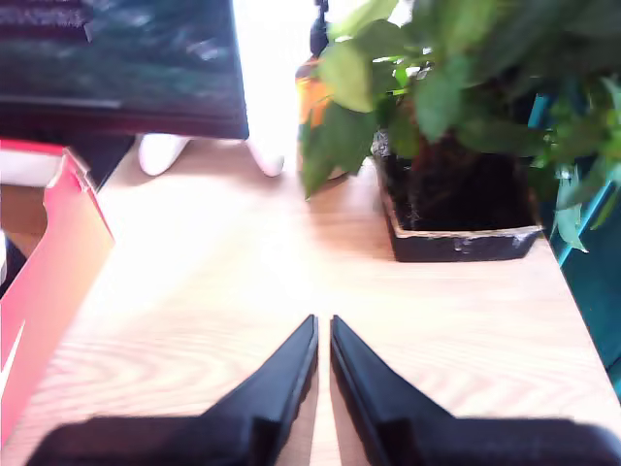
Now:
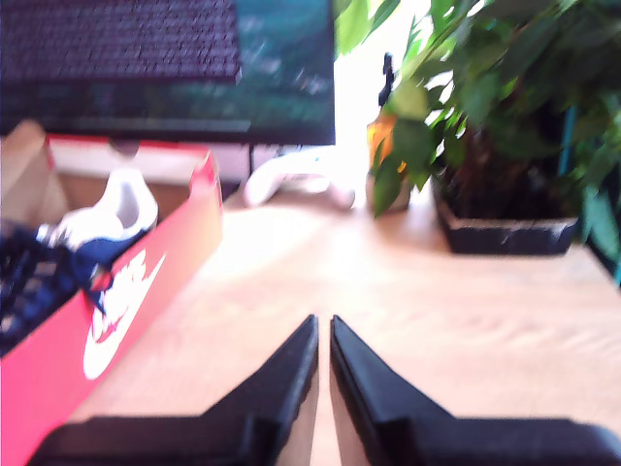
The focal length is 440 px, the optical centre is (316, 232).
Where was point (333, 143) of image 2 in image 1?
[244, 128]
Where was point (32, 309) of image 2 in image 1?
out of view
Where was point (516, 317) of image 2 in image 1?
[468, 365]
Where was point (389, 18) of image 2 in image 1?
out of view
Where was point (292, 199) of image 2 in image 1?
[203, 160]
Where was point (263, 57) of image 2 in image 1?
[122, 4]
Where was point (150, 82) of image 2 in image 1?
out of view
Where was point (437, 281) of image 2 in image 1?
[379, 305]
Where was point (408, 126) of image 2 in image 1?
[345, 112]
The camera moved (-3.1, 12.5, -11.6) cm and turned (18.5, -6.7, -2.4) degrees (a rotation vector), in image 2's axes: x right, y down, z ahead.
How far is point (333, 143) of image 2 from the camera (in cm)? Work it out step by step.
In image 1: (244, 128)
Lens distortion: small
With the camera's turn undone = (244, 128) rotated by (-18.5, 6.7, 2.4) degrees = (299, 271)
Shift in y = 271 - 143 = 128 px
Pixels from centre = 271 - 232 = 39 px
Depth = (focal length × move down - pixels from centre × move ahead) / shift = (440 × 12.5 - 39 × (-11.6)) / 128 = (5500 - (-452.4)) / 128 = 5952.4 / 128 = 46.5 cm
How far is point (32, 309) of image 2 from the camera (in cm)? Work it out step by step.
In image 1: out of view, so can't triangulate
Depth ≈ 31.2 cm
